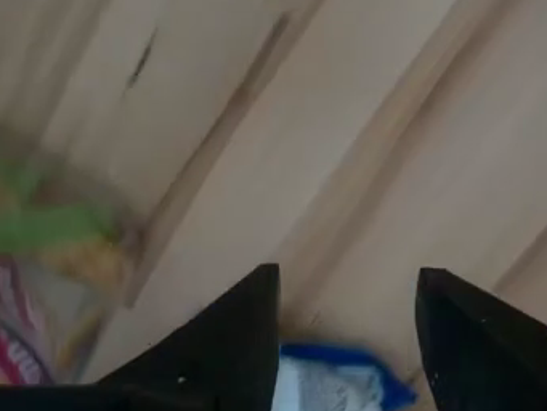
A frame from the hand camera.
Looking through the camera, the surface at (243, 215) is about 8.9 inches away.
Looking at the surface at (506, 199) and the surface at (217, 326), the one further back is the surface at (506, 199).
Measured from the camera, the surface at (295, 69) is 8.0 inches away.
